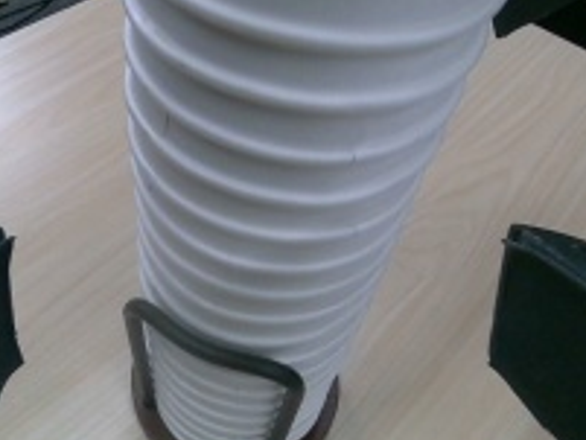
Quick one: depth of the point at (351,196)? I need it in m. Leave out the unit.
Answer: 0.157
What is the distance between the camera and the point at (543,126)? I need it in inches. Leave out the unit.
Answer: 20.7
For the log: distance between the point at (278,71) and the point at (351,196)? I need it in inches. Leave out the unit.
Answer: 1.6
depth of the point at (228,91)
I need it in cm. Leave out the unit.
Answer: 13.2
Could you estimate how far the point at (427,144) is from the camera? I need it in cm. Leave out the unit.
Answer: 16.3
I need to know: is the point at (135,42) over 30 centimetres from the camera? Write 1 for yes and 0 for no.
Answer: 0
